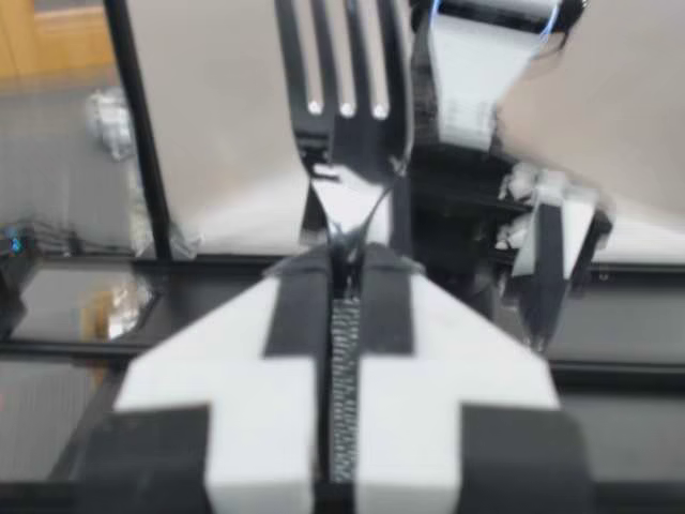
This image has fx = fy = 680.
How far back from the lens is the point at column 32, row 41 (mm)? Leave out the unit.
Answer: 3454
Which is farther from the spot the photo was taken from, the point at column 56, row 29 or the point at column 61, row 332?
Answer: point at column 56, row 29
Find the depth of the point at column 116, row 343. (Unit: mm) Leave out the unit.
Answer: 713
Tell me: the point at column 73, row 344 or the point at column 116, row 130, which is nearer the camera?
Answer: point at column 73, row 344
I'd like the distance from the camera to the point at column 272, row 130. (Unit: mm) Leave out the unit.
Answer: 811
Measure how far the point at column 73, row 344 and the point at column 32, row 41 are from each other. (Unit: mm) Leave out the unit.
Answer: 3261
